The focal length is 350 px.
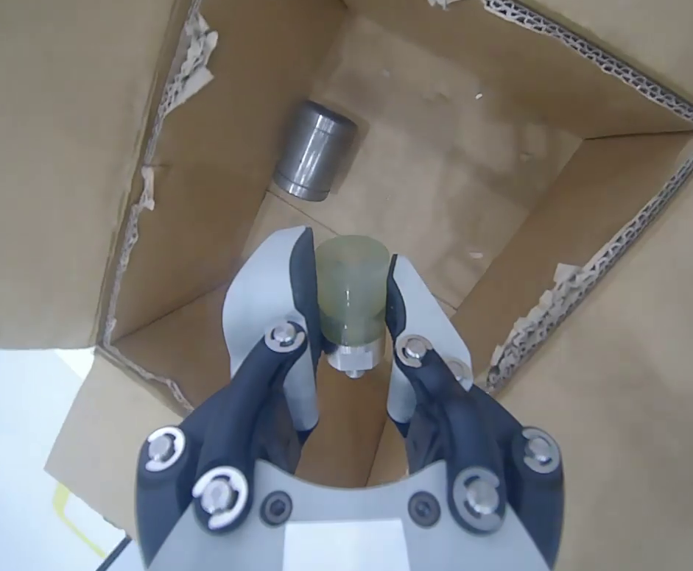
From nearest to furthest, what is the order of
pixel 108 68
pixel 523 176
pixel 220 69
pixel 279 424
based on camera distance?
pixel 279 424
pixel 108 68
pixel 220 69
pixel 523 176

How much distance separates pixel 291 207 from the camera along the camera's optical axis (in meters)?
0.35

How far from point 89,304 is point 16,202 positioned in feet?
0.26

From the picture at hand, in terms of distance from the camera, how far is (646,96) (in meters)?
0.12

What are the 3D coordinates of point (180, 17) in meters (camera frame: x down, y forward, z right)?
(-0.129, 0.159, -0.080)

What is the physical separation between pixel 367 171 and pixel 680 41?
0.23 meters

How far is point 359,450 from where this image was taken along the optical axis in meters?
0.30

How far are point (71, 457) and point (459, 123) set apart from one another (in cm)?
40.8

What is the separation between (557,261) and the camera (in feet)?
0.59

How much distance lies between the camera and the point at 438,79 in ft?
0.89

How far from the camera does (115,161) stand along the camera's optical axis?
0.20 meters

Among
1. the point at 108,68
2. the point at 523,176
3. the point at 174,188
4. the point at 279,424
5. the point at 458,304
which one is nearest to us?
the point at 279,424

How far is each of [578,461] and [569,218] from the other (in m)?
0.13

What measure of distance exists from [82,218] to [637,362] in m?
0.29

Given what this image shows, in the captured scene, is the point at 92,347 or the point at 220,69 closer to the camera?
the point at 220,69

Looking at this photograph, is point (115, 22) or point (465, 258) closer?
point (115, 22)

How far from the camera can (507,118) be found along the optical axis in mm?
264

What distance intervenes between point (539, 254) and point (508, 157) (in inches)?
4.22

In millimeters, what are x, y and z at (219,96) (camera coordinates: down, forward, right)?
(-117, 212, -79)

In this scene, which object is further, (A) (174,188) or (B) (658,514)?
(A) (174,188)

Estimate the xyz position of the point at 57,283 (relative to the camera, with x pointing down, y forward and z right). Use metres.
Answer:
(-0.001, 0.216, -0.178)

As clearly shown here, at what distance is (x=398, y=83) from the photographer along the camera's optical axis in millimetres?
280

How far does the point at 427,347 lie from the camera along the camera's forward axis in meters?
0.09
